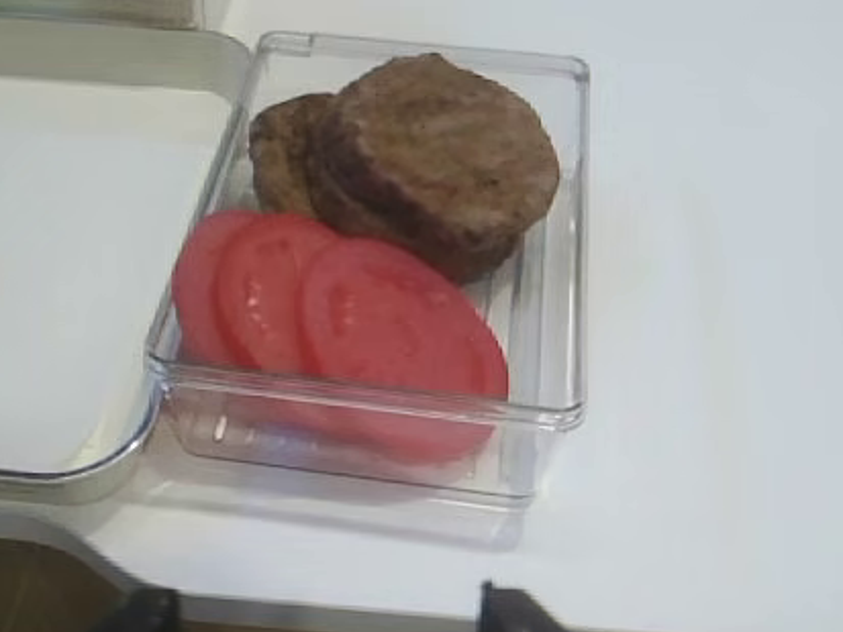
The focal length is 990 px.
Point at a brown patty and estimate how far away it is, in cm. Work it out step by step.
Position in the image: (423, 139)
Edge pixels: (350, 84), (536, 220)
Size in pixels = √((536 - 350)² + (220 - 84)²) = 230 px
True size ≈ 8.6 cm
Depth = focal length · true size / size in pixels = 990 · 8.6 / 230 = 37.0 cm
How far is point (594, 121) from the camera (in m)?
0.46
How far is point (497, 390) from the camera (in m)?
0.34
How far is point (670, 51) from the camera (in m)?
0.50
